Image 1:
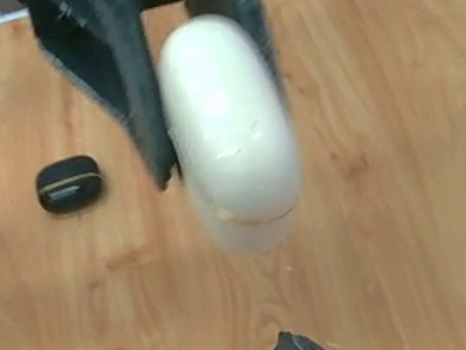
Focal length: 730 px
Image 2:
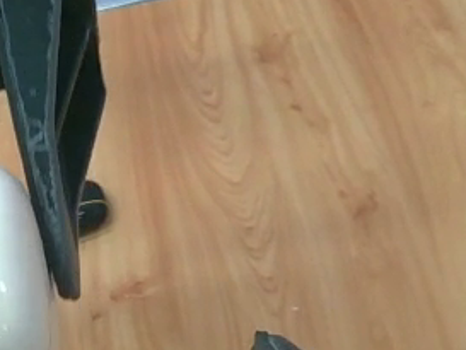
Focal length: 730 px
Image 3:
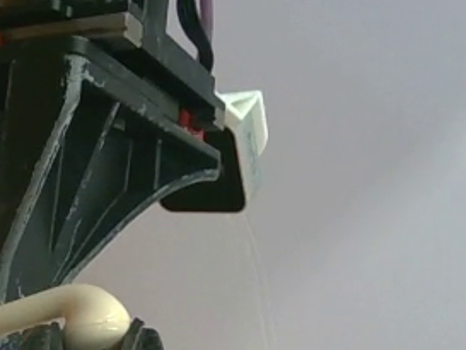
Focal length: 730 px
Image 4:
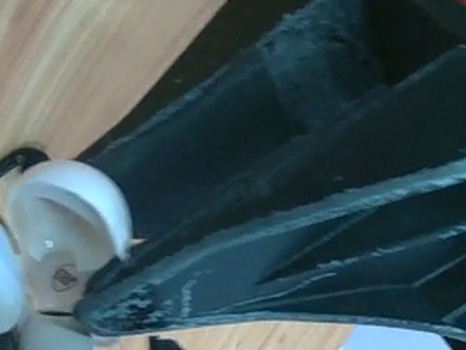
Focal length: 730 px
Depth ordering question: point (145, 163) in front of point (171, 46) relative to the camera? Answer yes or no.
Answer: yes
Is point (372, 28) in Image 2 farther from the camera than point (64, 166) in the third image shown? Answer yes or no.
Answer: yes
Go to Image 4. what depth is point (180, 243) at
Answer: about 127 mm
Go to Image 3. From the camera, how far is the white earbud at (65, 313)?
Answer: about 139 mm
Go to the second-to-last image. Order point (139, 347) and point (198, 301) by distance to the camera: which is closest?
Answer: point (139, 347)
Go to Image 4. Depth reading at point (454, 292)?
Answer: about 170 mm
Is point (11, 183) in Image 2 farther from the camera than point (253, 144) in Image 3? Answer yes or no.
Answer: no
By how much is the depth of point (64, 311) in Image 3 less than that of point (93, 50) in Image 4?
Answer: 200 mm
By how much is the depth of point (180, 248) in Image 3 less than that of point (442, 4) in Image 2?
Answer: 94 mm
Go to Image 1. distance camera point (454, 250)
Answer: about 512 mm
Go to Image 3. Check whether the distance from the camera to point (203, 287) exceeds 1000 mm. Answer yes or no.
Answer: no
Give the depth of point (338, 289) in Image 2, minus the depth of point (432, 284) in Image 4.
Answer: 348 mm
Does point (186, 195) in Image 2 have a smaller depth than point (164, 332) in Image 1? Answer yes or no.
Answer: no
